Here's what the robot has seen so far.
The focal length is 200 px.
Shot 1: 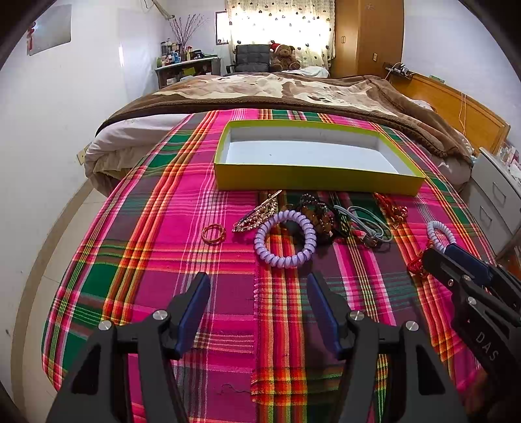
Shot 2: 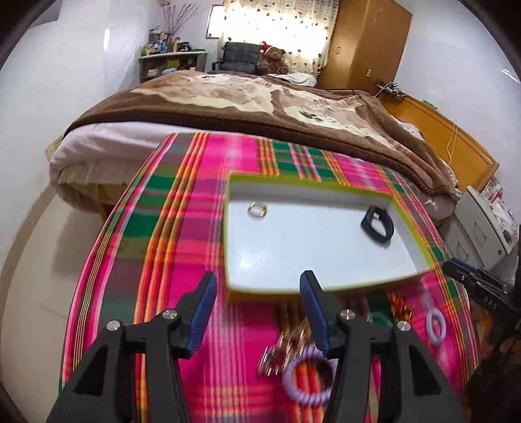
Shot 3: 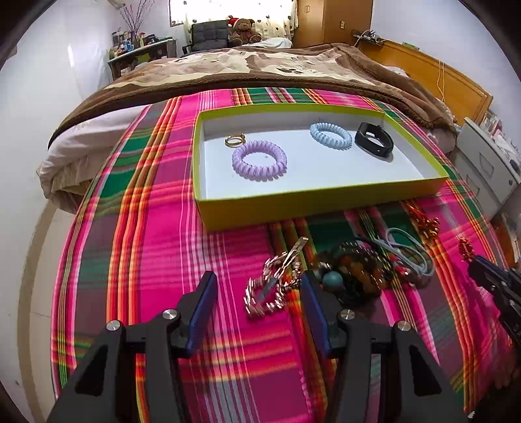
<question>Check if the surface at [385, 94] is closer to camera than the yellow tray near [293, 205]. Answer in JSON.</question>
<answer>{"value": false}</answer>
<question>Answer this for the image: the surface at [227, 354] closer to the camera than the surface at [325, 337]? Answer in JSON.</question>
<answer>{"value": false}</answer>
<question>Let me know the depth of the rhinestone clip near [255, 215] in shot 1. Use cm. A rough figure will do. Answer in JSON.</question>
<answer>{"value_cm": 18}</answer>
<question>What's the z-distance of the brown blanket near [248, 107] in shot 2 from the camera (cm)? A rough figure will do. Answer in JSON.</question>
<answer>{"value_cm": 71}</answer>
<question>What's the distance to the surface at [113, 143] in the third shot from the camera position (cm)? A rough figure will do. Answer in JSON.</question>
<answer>{"value_cm": 39}</answer>
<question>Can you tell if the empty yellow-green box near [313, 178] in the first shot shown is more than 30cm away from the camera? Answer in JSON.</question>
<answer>{"value": false}</answer>
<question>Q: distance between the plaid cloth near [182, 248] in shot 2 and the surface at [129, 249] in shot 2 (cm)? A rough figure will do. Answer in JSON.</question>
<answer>{"value_cm": 6}</answer>
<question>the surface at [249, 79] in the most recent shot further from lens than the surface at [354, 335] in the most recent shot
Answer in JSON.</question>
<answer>{"value": true}</answer>
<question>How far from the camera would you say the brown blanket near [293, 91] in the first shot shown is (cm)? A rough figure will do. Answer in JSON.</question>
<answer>{"value_cm": 94}</answer>
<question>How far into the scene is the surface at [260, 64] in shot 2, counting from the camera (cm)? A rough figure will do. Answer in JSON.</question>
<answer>{"value_cm": 181}</answer>
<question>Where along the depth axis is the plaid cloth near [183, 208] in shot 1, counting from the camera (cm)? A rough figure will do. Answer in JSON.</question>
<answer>{"value_cm": 20}</answer>
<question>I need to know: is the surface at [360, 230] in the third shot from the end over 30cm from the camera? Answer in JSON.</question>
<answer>{"value": false}</answer>
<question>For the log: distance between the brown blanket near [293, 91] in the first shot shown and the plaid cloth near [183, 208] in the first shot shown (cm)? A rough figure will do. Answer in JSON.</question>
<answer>{"value_cm": 108}</answer>
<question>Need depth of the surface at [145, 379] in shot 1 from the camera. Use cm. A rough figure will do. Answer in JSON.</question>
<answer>{"value_cm": 4}</answer>
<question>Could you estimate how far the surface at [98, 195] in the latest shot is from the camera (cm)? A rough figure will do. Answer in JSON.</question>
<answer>{"value_cm": 16}</answer>
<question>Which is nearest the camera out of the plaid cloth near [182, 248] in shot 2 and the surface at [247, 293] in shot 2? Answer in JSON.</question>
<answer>{"value": "surface at [247, 293] in shot 2"}</answer>
